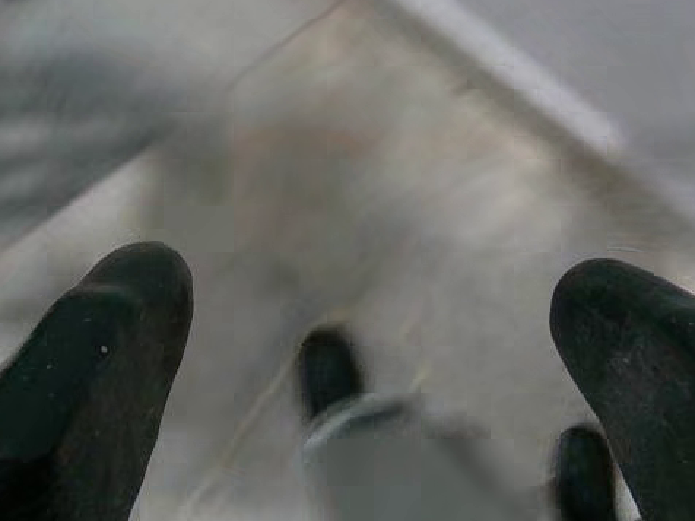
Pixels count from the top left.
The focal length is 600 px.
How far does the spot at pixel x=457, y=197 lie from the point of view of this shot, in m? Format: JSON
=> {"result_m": 0.69}
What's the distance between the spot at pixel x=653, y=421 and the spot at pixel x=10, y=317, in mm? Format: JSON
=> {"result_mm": 702}
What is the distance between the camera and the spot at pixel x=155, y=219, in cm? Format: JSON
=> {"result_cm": 66}
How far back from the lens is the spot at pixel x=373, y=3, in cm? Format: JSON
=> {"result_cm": 65}
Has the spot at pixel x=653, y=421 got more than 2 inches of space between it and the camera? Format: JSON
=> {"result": true}
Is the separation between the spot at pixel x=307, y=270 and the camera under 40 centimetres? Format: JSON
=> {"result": false}
